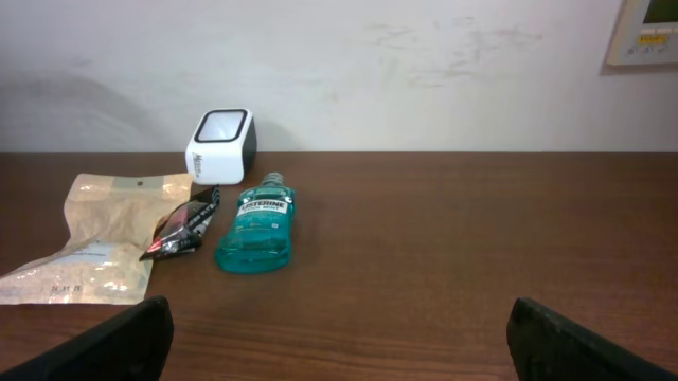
**Please report the distance between the lens and pixel (x=475, y=148).**
613 mm.

**So is pixel (x=407, y=176) further from the camera than 1000 mm, would you say?**
No.

**How far from the camera would you say pixel (x=628, y=161) is?**
543 mm.

**Quick one: depth of pixel (x=412, y=306)?**
311 mm.

**Which is the more distant of pixel (x=432, y=301) and pixel (x=345, y=153)?**
Pixel (x=345, y=153).

